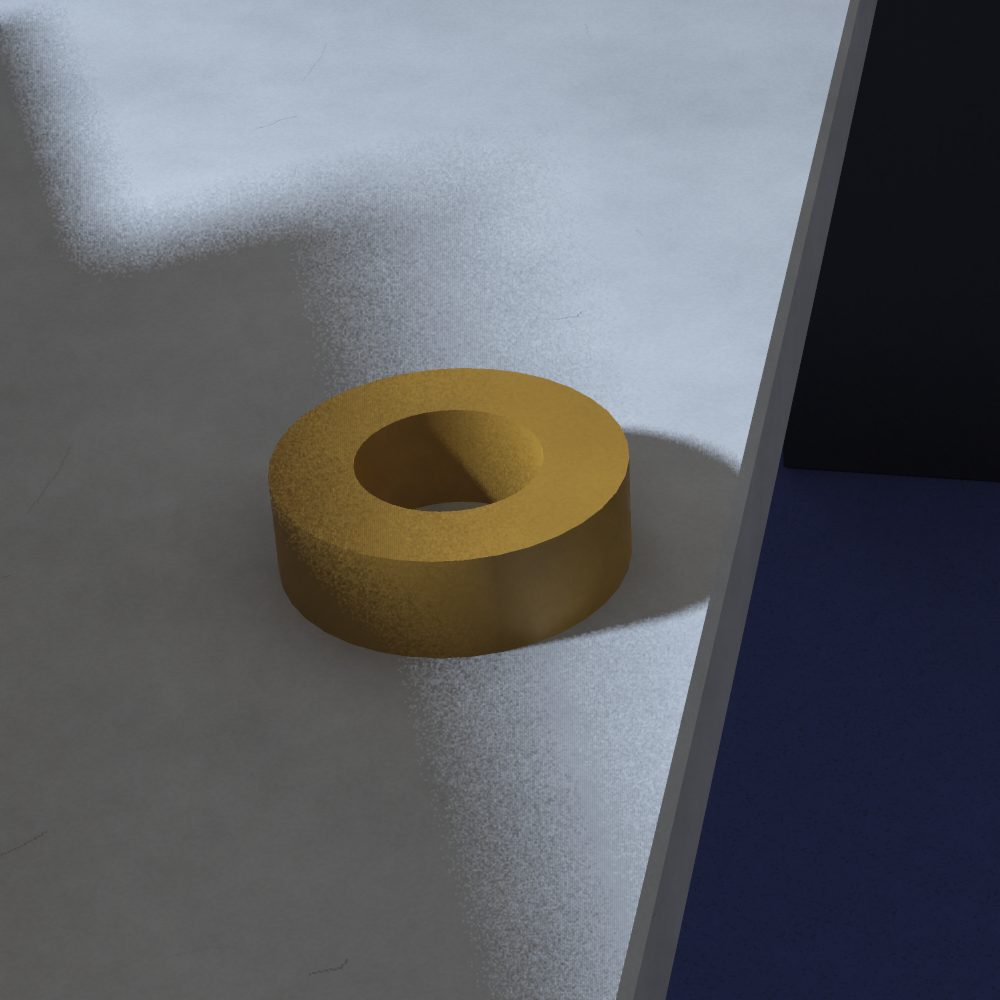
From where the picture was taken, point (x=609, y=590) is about 433 millimeters away.
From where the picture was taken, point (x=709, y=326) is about 509 millimeters away.
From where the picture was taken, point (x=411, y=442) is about 452 millimeters away.
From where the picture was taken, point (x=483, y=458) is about 454 millimeters away.
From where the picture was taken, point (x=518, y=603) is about 418 millimeters away.
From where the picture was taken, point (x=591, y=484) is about 428 millimeters away.
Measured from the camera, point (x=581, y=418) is 446 millimeters away.
